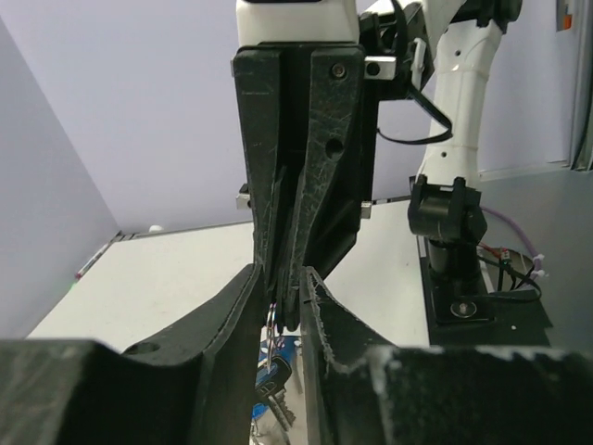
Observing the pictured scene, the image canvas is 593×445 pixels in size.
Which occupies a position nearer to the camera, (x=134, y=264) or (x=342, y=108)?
(x=342, y=108)

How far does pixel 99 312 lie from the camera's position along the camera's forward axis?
73.2cm

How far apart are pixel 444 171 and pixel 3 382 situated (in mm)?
500

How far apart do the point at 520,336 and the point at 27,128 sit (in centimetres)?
95.5

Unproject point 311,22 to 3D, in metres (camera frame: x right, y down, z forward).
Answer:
(0.006, -0.083, 0.168)

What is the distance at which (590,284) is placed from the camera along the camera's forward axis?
1.628 ft

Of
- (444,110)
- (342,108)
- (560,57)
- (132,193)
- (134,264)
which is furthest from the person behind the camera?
(132,193)

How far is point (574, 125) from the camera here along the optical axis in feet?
2.266

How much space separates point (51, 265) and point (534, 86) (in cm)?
100.5

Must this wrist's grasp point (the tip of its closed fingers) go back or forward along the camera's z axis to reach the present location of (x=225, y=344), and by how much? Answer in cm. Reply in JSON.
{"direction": "back", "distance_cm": 7.4}

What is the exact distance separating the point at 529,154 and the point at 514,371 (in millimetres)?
847

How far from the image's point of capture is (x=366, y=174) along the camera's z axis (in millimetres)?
217

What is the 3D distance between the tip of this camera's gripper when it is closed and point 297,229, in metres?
0.032

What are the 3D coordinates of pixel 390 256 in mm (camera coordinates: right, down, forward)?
(152, 55, 651)

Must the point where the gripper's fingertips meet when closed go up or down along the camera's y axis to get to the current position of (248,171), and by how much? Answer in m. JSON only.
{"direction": "up", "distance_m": 0.042}

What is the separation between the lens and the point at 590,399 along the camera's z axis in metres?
0.031

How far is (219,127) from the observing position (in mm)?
852

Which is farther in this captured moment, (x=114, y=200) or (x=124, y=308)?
(x=114, y=200)

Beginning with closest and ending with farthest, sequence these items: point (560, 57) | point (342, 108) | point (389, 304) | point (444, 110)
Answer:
1. point (342, 108)
2. point (444, 110)
3. point (389, 304)
4. point (560, 57)

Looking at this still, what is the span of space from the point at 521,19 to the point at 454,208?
39.9 cm

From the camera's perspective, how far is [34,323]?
796mm

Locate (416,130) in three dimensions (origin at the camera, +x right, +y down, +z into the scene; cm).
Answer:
(23.1, -17.7, 77.5)

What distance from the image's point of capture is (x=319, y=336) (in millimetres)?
81

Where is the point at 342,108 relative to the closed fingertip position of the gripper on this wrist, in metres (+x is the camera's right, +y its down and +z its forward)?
(0.026, -0.069, 0.026)

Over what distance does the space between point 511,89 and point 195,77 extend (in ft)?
1.944

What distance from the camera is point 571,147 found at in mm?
712

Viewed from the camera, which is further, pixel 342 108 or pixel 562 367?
pixel 342 108
